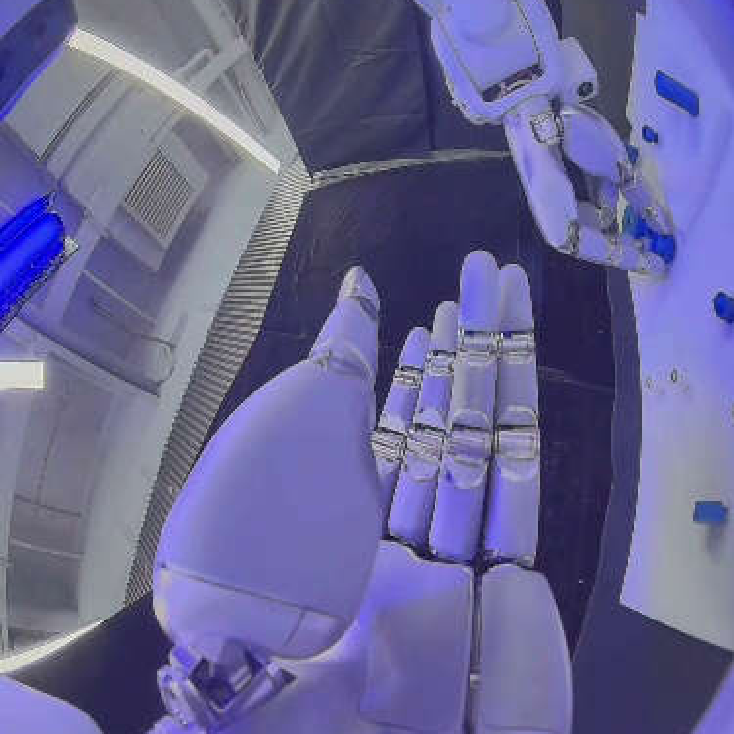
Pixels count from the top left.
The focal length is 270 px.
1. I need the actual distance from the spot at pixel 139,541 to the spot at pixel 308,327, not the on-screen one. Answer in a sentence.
The distance is about 139.3 centimetres.
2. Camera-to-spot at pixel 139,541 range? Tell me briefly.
102.8 centimetres.
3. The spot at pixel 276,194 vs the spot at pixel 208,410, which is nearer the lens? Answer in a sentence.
The spot at pixel 208,410 is nearer.
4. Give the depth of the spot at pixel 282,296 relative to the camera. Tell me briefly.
120.7 centimetres or so.
